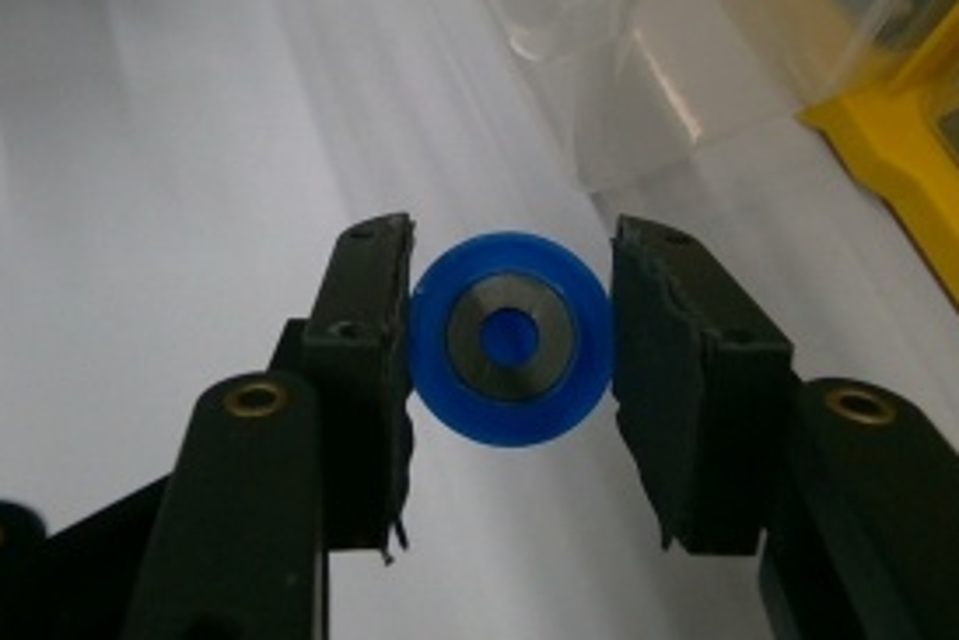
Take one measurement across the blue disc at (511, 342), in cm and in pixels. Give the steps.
Actual size: about 2.4 cm
Edges: (511, 232), (511, 445)
Apparent size = 445 - 232 = 213 px
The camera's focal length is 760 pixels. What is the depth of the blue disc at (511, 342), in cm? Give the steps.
Depth = focal length * actual size / apparent size = 760 * 2.4 / 213 = 8.6 cm
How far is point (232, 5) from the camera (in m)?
0.250
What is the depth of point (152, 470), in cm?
19.5
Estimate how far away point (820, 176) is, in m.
0.212
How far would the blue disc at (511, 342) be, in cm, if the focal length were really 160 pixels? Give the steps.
Depth = focal length * actual size / apparent size = 160 * 2.4 / 213 = 1.8 cm
